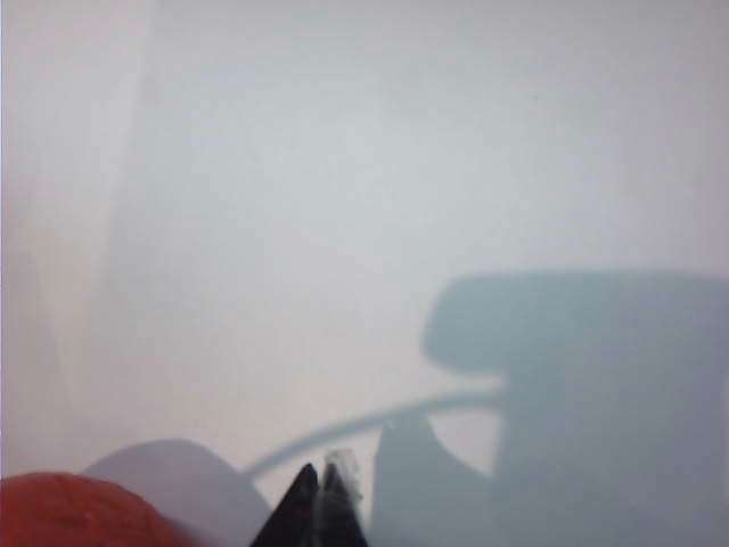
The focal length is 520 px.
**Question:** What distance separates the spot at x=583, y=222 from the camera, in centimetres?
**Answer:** I'd estimate 14.6 cm.

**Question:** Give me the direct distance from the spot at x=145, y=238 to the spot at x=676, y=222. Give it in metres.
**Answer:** approx 0.157 m

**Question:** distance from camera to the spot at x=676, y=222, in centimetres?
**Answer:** Somewhere near 14.2 cm.

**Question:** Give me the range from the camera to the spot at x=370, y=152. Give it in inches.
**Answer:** Depth: 6.4 in.

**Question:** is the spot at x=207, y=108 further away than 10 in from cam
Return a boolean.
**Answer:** False

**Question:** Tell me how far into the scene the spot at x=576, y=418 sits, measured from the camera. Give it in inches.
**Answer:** Maybe 5.2 in.

